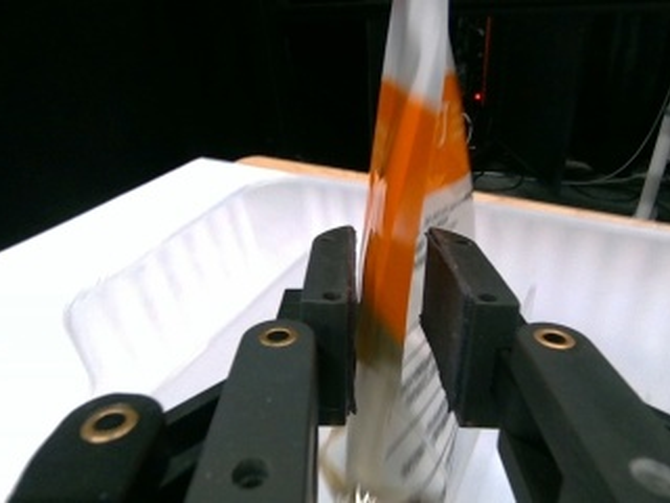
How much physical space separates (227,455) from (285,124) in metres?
1.39

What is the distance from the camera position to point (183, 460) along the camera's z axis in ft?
0.21

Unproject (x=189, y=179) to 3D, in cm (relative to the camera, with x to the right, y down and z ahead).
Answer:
(-15.8, -7.9, 50.2)

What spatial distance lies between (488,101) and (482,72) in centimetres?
11.7

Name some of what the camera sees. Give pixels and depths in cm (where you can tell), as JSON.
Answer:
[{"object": "clear plastic tub", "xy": [631, 283]}, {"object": "orange-and-white packet", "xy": [409, 225], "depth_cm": 8.8}]

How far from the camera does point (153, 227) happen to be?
411 millimetres

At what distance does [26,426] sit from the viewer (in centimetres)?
23.7

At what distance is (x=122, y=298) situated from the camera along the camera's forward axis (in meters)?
0.18

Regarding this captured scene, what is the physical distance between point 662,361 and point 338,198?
153 mm

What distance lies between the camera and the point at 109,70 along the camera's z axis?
3.119 ft

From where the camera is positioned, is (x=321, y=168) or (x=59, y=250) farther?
(x=321, y=168)

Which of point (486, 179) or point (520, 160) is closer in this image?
point (520, 160)

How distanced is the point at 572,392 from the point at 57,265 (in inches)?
16.09

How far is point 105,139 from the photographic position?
0.97 meters

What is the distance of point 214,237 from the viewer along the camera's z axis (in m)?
0.22

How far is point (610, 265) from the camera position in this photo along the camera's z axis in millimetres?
168

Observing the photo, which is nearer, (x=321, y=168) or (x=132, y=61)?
(x=321, y=168)

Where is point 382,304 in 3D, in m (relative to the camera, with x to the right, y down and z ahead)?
(0.010, 0.011, 0.092)
